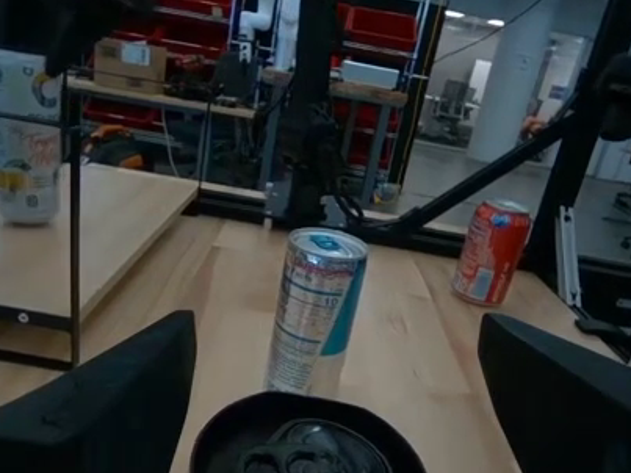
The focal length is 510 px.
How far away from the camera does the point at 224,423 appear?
0.398 ft

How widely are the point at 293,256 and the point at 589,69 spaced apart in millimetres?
594

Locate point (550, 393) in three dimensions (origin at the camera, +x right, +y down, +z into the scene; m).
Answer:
(0.039, 0.026, 0.084)

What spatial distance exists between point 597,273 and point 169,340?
0.827m

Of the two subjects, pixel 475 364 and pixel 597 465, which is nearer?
pixel 597 465

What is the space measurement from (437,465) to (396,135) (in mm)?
3410

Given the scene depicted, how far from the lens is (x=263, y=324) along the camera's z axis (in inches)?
18.84

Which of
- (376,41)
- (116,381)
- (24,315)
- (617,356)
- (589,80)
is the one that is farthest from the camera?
(376,41)

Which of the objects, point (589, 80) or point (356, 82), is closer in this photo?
point (589, 80)

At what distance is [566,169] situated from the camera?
734 mm

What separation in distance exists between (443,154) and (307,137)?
3.995m

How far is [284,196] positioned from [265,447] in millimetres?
669

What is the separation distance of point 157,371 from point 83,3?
1.492 feet

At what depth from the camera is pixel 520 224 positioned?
588mm

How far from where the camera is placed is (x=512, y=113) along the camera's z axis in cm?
432.6

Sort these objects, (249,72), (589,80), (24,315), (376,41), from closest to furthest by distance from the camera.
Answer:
(24,315), (589,80), (249,72), (376,41)

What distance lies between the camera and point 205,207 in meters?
0.754

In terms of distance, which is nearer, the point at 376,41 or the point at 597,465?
the point at 597,465

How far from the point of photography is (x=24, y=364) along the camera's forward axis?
1.178 ft

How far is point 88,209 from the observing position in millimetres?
560

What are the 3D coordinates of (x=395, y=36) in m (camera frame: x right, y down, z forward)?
(0.549, -1.376, 3.549)

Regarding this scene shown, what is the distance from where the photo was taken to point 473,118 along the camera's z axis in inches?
173.55

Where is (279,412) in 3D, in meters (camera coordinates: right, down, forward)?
(-0.009, 0.046, 0.131)
